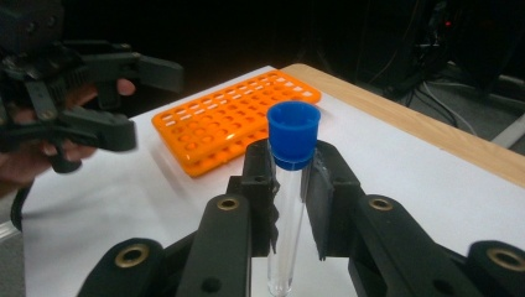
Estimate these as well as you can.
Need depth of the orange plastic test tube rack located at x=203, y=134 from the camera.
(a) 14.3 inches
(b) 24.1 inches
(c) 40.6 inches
(a)
